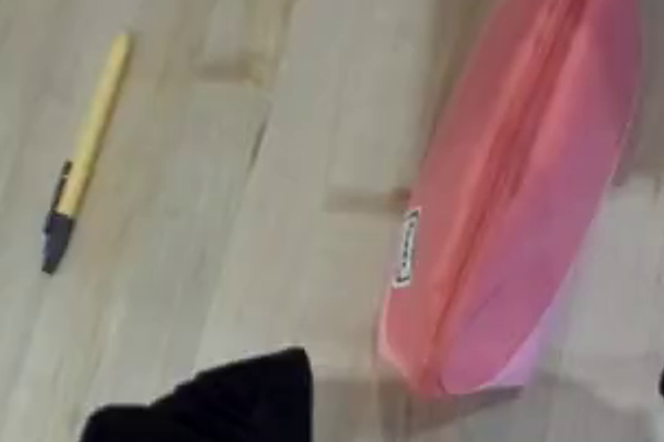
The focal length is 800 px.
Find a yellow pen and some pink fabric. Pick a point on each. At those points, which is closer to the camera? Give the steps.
Yellow pen: pixel (77, 171), depth ≈ 44.4 cm
Pink fabric: pixel (520, 165), depth ≈ 33.3 cm
Comparison: 33.3 < 44.4
Answer: pink fabric
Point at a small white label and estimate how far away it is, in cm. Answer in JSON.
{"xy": [413, 215], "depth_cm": 37.5}
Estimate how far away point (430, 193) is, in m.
0.358
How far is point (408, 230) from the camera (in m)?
0.375
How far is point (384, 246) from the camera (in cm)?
42.1
